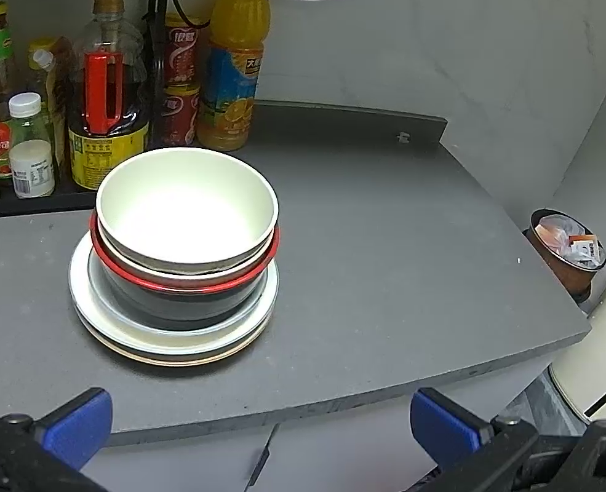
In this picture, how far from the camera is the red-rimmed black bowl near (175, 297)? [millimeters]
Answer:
The camera is 342 mm from the red-rimmed black bowl near (175, 297).
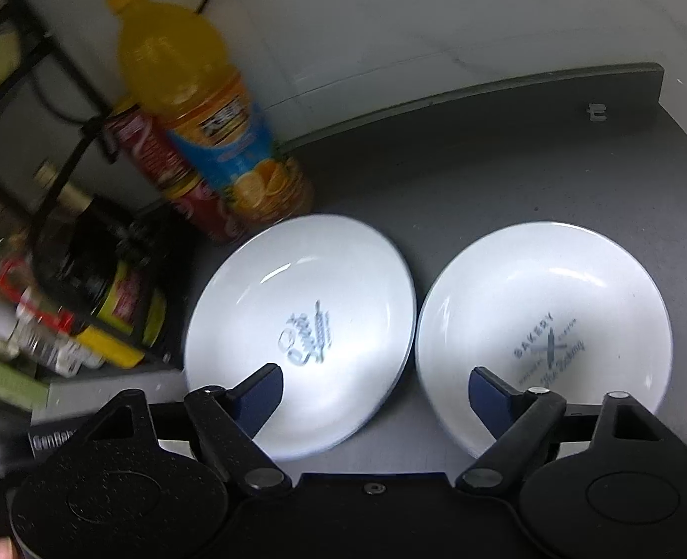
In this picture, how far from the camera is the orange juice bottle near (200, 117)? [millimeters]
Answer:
The camera is 248 mm from the orange juice bottle near (200, 117).
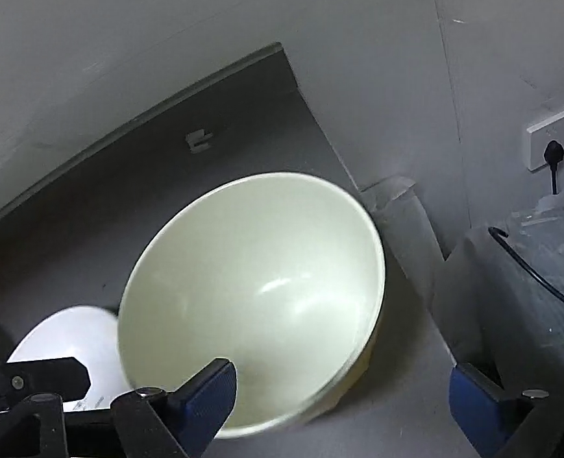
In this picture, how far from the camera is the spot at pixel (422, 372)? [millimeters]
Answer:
The camera is 251 mm from the spot at pixel (422, 372).
